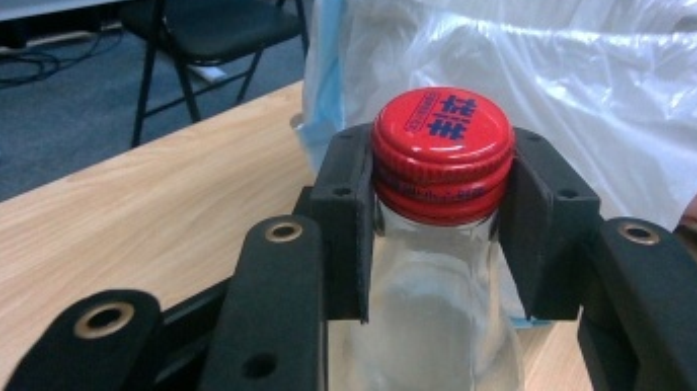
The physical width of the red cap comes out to 0.028 meters.
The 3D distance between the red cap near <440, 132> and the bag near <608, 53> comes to 0.120 meters.
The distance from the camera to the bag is 0.177 meters.
